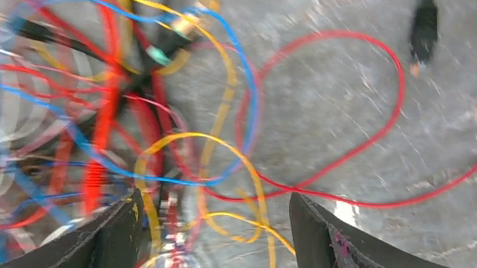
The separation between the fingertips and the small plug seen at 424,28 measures 168 mm.
